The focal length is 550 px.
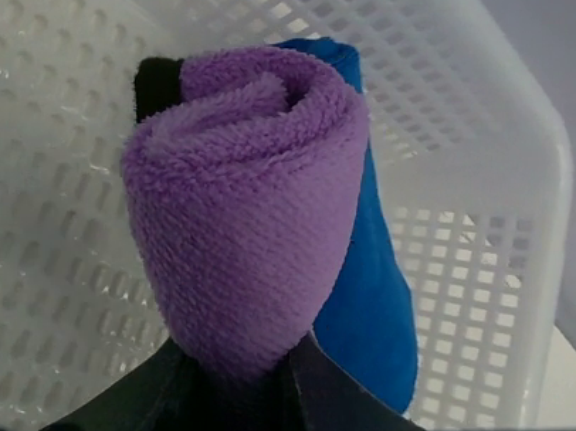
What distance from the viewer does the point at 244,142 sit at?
0.299 feet

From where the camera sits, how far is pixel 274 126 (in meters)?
0.094

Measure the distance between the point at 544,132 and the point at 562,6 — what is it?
0.206 feet

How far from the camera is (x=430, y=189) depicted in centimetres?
31.9

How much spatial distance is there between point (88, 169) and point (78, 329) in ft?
0.209

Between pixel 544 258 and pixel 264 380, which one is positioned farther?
pixel 544 258

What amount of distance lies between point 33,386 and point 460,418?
198 mm

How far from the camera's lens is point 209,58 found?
0.111m

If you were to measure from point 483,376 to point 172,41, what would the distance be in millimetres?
218

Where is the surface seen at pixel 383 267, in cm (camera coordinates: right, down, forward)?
(4.1, 2.2, 23.6)

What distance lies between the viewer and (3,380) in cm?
19.7

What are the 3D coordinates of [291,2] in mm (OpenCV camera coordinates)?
(1, -84, 217)

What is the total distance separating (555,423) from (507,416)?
0.355 meters

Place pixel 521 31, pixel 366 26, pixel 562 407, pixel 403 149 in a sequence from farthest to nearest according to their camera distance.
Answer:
1. pixel 562 407
2. pixel 403 149
3. pixel 521 31
4. pixel 366 26

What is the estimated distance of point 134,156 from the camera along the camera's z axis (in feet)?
0.303

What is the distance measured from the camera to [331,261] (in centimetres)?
10.5

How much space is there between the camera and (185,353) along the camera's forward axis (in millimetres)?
104

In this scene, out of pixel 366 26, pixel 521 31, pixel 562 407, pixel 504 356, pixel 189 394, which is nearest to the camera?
pixel 189 394

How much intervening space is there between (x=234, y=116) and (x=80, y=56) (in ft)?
0.459

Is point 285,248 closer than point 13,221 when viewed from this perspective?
Yes

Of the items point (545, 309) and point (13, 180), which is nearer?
point (13, 180)

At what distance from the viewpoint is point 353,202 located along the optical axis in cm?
10.6

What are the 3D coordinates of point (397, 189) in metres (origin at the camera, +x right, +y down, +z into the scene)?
(0.064, -0.015, 0.326)
